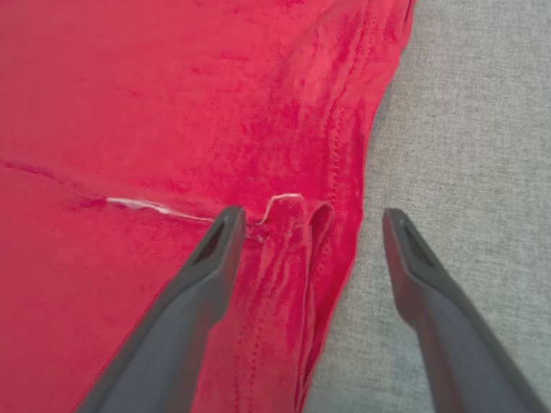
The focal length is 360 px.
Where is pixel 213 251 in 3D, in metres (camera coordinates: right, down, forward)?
(-0.015, 0.011, 0.089)

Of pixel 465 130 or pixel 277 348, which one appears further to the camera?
pixel 465 130

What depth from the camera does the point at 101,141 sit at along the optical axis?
0.539 feet

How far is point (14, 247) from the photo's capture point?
0.151 metres

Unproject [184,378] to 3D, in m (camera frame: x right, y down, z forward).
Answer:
(-0.017, 0.032, 0.068)

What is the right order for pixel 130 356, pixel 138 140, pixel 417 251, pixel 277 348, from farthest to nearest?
1. pixel 138 140
2. pixel 277 348
3. pixel 417 251
4. pixel 130 356

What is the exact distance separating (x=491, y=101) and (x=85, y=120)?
0.183 meters

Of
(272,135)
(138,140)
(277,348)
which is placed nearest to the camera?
(277,348)

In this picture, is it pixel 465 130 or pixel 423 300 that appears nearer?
pixel 423 300

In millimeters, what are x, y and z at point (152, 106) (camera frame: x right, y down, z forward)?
(-57, -47, 167)

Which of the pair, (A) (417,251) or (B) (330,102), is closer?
(A) (417,251)

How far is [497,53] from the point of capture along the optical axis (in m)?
0.151

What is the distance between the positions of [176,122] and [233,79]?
0.033 meters

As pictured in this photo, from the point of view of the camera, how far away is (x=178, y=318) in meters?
0.071

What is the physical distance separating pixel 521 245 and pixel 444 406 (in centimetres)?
7.7

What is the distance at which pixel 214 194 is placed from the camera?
0.467 ft

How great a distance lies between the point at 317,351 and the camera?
11.6cm

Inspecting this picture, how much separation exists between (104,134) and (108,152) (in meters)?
0.011

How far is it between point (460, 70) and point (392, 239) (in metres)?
0.103

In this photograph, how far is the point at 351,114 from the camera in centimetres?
12.2

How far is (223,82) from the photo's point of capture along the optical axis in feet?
0.542

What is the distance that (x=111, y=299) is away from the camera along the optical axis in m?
0.134

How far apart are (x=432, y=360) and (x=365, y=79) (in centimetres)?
9.4
